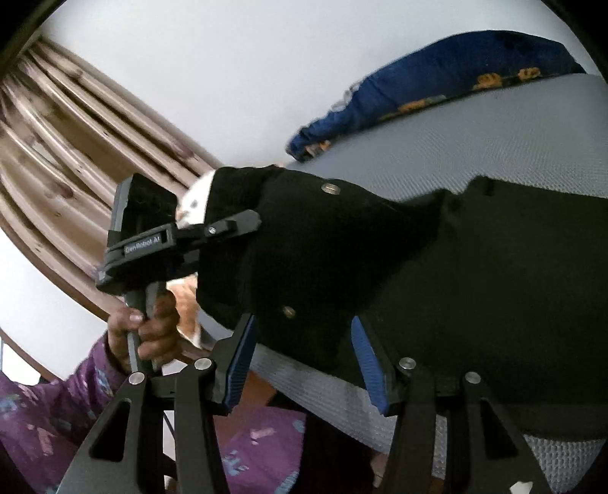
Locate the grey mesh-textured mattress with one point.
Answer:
[494, 141]

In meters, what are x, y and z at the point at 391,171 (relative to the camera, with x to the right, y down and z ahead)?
(0.144, -0.137, 0.346)

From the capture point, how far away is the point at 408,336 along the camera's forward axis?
178 millimetres

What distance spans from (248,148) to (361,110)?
24.24 inches

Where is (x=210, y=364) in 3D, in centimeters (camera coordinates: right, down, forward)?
(-3.3, 3.9, 7.4)

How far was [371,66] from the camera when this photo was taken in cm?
41.6

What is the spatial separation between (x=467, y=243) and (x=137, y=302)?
0.316 metres

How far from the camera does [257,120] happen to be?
0.743 metres

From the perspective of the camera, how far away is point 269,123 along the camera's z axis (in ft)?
2.432

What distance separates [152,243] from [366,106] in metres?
0.483

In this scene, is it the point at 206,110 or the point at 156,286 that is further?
the point at 206,110

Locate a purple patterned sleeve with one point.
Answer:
(53, 413)

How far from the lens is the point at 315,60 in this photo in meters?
0.458

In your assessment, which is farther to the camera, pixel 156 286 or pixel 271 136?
pixel 271 136

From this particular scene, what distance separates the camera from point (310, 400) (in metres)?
0.227

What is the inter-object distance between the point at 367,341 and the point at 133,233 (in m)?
0.234

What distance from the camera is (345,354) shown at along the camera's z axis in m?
0.215

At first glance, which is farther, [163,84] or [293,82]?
[163,84]

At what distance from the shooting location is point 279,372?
0.937 feet
